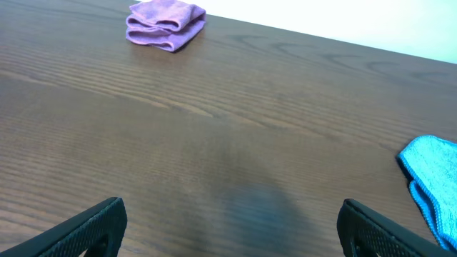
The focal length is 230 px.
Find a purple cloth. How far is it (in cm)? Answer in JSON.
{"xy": [166, 21], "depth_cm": 40.3}
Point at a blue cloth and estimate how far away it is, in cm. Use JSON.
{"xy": [427, 157], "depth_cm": 30.7}
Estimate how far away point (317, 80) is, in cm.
42.7
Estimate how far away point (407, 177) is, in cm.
29.7
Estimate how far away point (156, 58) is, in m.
0.400
